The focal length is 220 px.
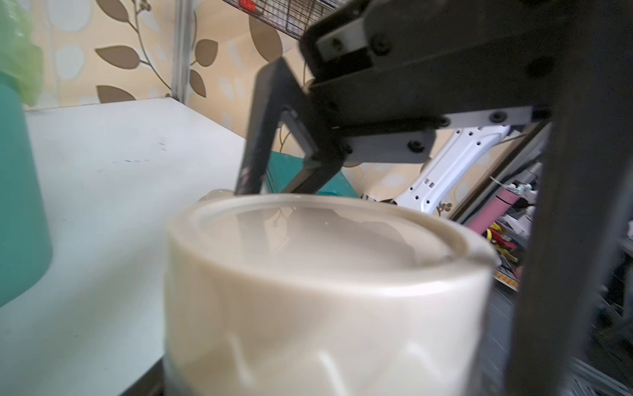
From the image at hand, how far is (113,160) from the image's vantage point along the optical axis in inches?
16.76

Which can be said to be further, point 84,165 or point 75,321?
point 84,165

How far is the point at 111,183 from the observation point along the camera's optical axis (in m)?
0.384

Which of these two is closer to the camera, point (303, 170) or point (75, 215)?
point (303, 170)

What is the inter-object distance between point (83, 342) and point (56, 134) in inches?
15.82

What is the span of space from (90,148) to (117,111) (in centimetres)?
17.2

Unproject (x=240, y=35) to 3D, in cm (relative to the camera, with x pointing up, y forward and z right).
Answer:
(45.4, 65.7, -22.5)

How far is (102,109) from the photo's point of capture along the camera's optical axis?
20.78 inches

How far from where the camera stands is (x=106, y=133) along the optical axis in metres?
0.473

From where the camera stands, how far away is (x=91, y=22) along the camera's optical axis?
48.1 centimetres

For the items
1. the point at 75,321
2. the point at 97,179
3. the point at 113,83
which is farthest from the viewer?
the point at 113,83

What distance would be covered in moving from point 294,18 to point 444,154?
0.454 metres

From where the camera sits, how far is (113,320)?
0.819 feet

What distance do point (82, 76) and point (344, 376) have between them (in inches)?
30.38

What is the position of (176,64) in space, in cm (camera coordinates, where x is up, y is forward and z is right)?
(40.1, 71.0, -44.9)

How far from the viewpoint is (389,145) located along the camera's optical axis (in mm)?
123

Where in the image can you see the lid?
(326, 273)

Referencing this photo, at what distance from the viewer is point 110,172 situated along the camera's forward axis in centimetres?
40.2
